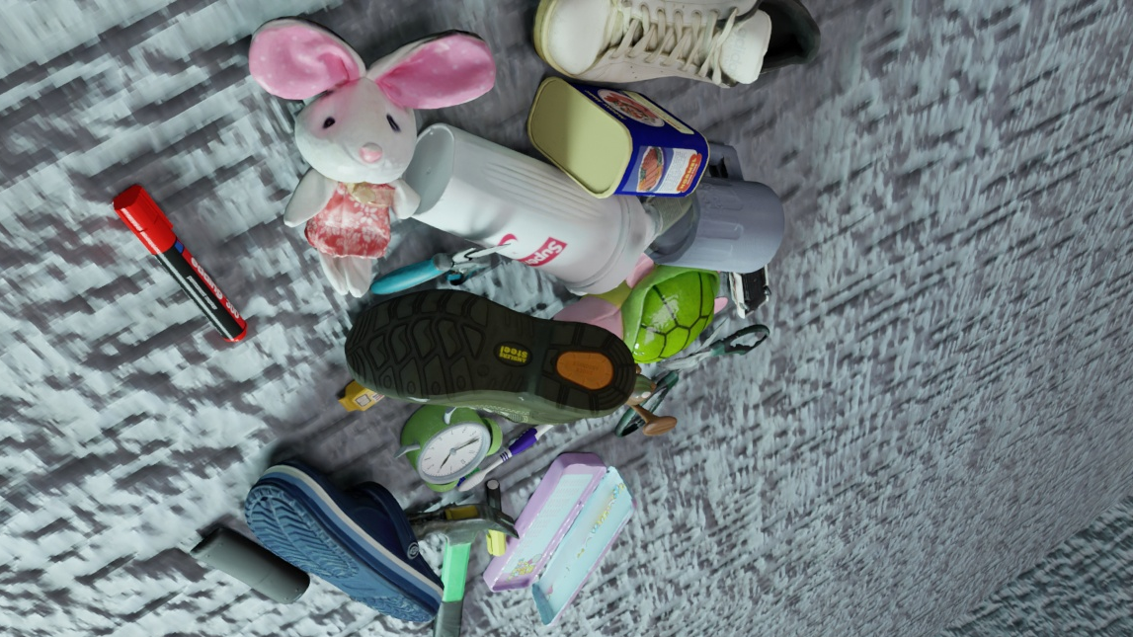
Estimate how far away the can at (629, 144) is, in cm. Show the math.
Edge pixels: (527, 126), (709, 162)
True span across the view: about 14.3 cm
Apparent span = sqrt((709 - 527)^2 + (162 - 126)^2) = 186 px
Focal length: about 910 px
Distance = focal length * true span / apparent span = 910 * 14.3 / 186 = 70.0 cm
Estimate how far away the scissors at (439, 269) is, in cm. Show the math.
Edge pixels: (374, 279), (506, 247)
True span across the view: about 10.6 cm
Apparent span = sqrt((506 - 374)^2 + (279 - 247)^2) = 136 px
Distance = focal length * true span / apparent span = 910 * 10.6 / 136 = 70.9 cm
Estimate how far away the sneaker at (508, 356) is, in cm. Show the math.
Edge pixels: (350, 328), (635, 385)
True span across the view: about 24.9 cm
Apparent span = sqrt((635 - 350)^2 + (385 - 328)^2) = 291 px
Distance = focal length * true span / apparent span = 910 * 24.9 / 291 = 77.9 cm
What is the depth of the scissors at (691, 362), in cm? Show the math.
Edge pixels: (614, 430), (765, 324)
True span across the view: about 21.0 cm
Apparent span = sqrt((765 - 614)^2 + (430 - 324)^2) = 184 px
Distance = focal length * true span / apparent span = 910 * 21.0 / 184 = 103.9 cm
